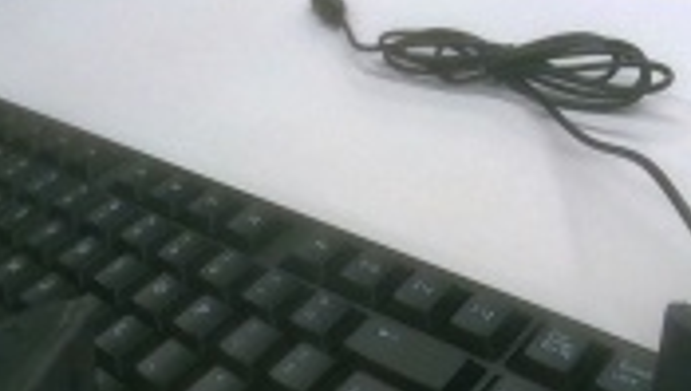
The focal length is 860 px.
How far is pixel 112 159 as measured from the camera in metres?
0.323

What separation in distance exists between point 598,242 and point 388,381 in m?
0.102

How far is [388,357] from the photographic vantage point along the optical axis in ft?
0.724

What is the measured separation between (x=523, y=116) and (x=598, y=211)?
0.070 meters

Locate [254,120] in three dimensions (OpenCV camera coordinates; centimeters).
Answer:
(-4.0, -3.2, 38.2)

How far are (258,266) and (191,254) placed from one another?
2.3cm

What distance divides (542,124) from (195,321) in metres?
0.175

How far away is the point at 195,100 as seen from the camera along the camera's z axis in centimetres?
40.3

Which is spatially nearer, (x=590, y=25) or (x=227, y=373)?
(x=227, y=373)

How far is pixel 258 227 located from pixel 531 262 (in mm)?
89

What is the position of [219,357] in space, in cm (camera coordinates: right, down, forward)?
(-3.5, 4.4, 23.1)

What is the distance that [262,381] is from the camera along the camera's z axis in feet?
0.733

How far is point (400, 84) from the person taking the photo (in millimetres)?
393

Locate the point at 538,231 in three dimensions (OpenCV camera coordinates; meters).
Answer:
(0.065, 0.013, 0.294)

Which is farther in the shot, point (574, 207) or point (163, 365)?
point (574, 207)

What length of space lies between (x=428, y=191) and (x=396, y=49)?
0.340ft

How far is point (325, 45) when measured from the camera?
43.7cm

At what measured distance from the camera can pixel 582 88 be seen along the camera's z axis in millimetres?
352

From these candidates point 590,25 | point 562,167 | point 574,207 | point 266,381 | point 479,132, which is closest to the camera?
point 266,381

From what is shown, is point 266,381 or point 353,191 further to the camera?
point 353,191

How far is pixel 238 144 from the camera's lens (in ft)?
1.200

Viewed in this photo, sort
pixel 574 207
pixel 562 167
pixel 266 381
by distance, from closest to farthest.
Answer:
pixel 266 381
pixel 574 207
pixel 562 167

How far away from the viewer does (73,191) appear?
30.5 cm
